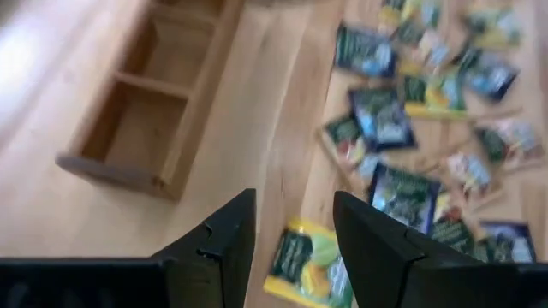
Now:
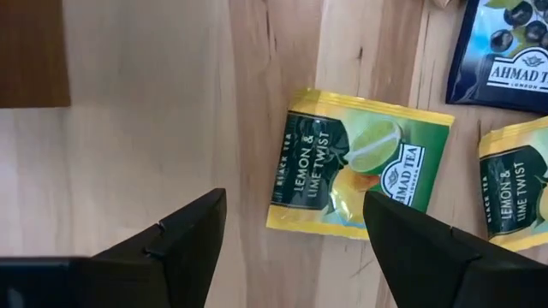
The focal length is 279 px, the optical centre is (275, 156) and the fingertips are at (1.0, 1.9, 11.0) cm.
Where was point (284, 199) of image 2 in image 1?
[276, 273]
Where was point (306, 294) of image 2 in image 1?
out of view
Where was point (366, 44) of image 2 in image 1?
[325, 204]
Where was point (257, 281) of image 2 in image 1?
out of view
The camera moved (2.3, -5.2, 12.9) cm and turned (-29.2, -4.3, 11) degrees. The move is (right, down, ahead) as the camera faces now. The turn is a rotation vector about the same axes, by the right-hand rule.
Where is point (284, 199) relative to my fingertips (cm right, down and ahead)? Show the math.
Same point in image 1: (276, 273)
Lens distortion: small
With the camera's turn undone = (276, 273) rotated by (29.2, 4.3, -11) degrees = (304, 121)
Disparity in y = 121 - 199 = -78 px
Pixels from centre = 121 - 156 = -35 px
Depth = (focal length × move down - pixels from centre × move ahead) / disparity = (279 × (-5.2) - (-35) × 12.9) / (-78) = (-1450.8 - (-451.5)) / (-78) = -999.3 / (-78) = 12.8 cm
Right of the camera = (x - centre x) × depth / focal length = (284 - 275) × 12.8 / 279 = 0.4 cm
Down from the camera = (y - centre y) × depth / focal length = (199 - 156) × 12.8 / 279 = 2.0 cm
From the fingertips = (right, down, depth) - fingertips = (0.4, 2.0, 12.8) - (1.0, 1.9, 11.0) = (-0.6, 0.1, 1.8) cm
Between the fingers? no
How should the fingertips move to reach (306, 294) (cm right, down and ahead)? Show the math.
Same point in image 1: out of view, so can't triangulate
Depth by eye ≈ 14.4 cm
Right of the camera = (x - centre x) × depth / focal length = (306 - 275) × 14.4 / 279 = 1.6 cm
Down from the camera = (y - centre y) × depth / focal length = (294 - 156) × 14.4 / 279 = 7.1 cm
From the fingertips = (right, down, depth) - fingertips = (1.6, 7.1, 14.4) - (1.0, 1.9, 11.0) = (0.6, 5.2, 3.4) cm
Between the fingers? no
